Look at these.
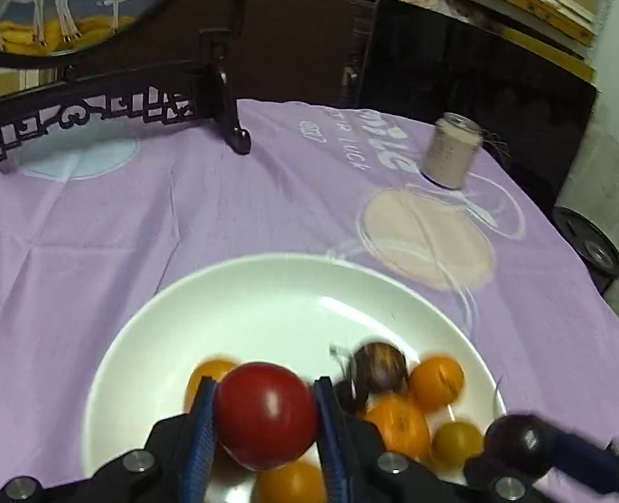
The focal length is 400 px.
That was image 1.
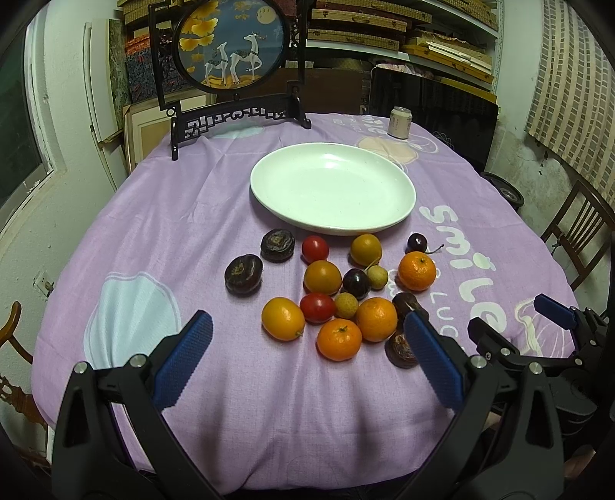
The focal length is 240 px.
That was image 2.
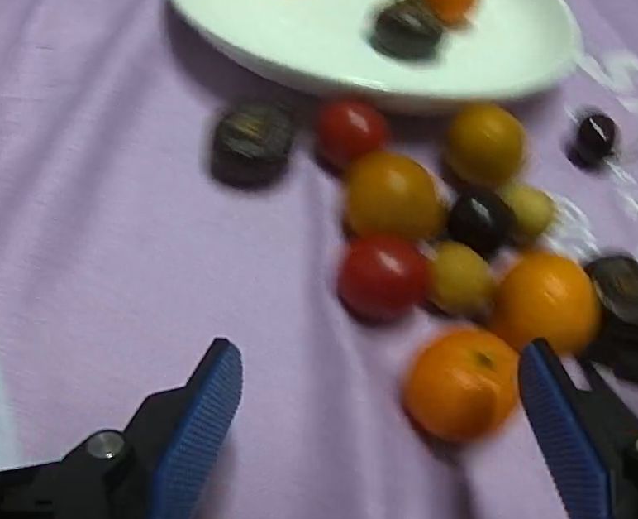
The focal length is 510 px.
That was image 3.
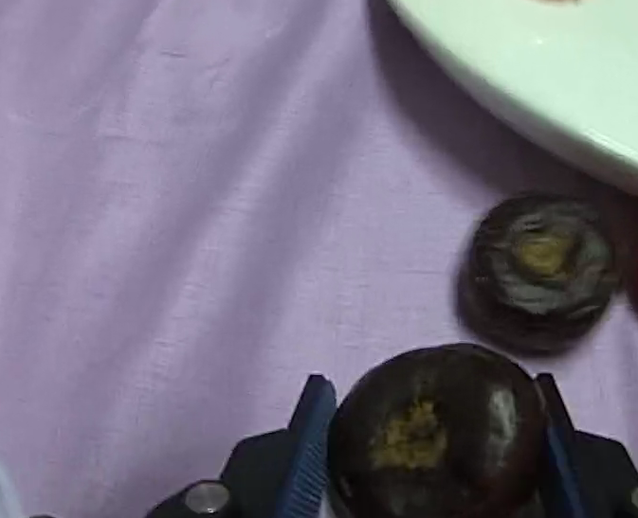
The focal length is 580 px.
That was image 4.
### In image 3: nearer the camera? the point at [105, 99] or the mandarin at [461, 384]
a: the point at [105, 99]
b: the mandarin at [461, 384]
b

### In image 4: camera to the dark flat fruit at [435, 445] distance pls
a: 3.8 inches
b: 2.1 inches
a

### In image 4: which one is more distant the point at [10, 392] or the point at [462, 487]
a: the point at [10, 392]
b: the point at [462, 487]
a

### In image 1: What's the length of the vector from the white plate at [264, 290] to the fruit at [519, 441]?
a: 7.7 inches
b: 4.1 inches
a

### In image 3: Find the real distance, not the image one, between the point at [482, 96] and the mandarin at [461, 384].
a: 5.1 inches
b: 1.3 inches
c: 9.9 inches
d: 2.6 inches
a

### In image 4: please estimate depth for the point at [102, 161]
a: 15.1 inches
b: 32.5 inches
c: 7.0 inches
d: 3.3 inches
c

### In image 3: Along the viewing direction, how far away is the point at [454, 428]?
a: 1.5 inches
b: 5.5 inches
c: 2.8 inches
b

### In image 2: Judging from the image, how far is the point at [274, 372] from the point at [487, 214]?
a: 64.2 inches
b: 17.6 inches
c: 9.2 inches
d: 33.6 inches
b

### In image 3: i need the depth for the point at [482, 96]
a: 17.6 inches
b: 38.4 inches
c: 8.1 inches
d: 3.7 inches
c

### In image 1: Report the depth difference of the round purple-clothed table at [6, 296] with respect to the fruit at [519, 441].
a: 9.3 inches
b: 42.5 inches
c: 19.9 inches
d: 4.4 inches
d

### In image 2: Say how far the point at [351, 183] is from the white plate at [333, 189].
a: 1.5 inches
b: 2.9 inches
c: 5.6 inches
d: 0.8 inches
a

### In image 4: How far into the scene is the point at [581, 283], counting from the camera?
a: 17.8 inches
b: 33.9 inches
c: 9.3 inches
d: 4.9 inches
d

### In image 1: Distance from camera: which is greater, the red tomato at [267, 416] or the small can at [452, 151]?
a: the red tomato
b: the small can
b

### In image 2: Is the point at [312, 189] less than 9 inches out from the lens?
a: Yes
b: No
b

